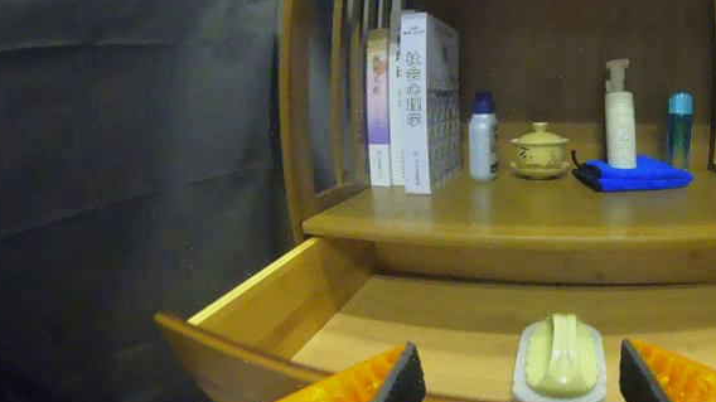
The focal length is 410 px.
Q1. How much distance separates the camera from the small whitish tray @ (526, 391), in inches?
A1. 10.3

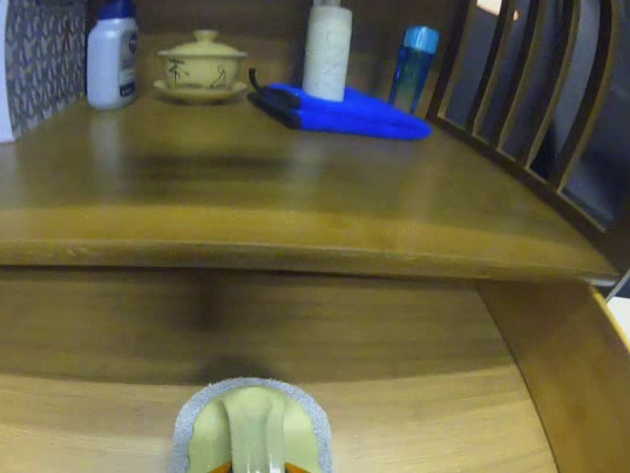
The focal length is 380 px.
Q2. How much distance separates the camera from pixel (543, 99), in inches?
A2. 11.6

